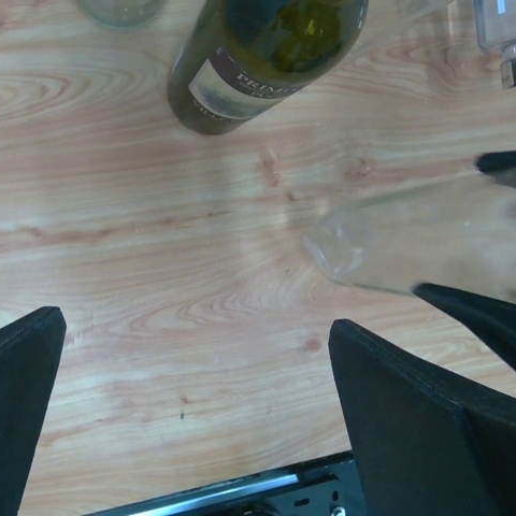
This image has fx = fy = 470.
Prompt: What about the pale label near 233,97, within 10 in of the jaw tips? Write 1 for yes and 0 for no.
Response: 1

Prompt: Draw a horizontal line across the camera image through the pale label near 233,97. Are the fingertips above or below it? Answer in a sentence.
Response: The fingertips appear below the pale label near 233,97 in the camera image.

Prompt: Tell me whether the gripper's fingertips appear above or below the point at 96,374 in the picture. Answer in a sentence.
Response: The gripper's fingertips appear above the point at 96,374 in the picture.

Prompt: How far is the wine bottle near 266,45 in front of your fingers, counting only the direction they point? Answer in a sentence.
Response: The gripper's remaining advance to be level with the wine bottle near 266,45 is 13.1 cm.

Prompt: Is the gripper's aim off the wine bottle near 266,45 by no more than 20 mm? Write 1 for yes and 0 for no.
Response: 0

